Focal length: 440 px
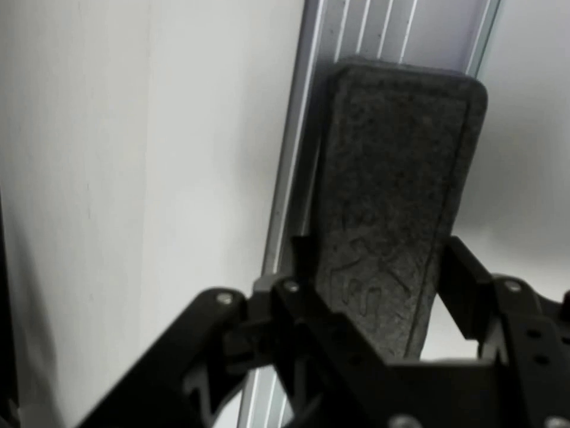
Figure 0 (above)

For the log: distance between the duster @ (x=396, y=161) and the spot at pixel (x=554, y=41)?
~9.3 cm
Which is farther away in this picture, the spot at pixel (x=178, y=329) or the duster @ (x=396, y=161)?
The duster @ (x=396, y=161)
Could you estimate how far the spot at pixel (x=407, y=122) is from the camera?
~14.7 cm
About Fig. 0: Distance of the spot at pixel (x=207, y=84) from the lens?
~31.1 cm
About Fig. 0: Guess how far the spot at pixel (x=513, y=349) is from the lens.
~9.0 cm
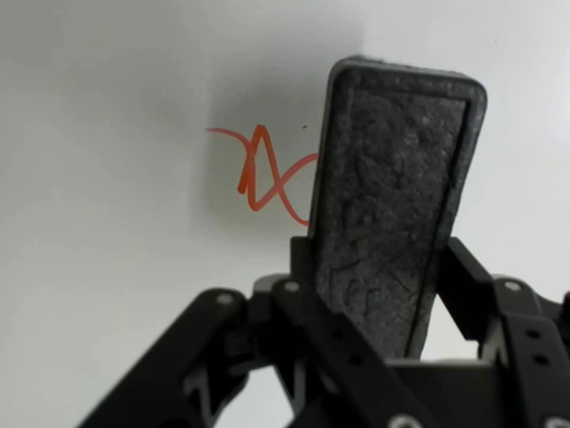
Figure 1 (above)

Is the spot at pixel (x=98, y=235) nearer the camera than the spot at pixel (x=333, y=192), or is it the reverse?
The spot at pixel (x=333, y=192)
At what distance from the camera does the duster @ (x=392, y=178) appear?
~15.1 cm
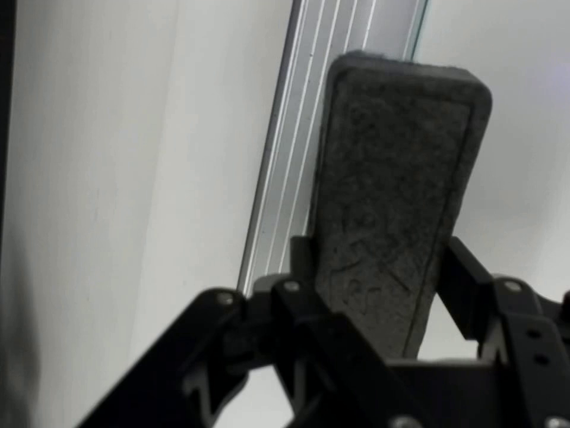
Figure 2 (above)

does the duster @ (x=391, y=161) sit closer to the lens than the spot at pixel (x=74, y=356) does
Yes
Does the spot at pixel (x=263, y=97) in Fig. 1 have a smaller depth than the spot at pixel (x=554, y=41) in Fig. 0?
No
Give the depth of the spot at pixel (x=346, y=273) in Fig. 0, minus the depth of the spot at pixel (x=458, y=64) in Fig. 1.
-6.0 cm
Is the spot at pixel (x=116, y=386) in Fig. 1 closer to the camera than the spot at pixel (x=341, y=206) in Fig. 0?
Yes
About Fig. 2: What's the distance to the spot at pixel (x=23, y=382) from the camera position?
~94.2 cm
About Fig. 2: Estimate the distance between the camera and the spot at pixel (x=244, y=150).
~36.0 cm
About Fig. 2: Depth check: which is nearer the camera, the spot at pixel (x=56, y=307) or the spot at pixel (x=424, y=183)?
The spot at pixel (x=424, y=183)
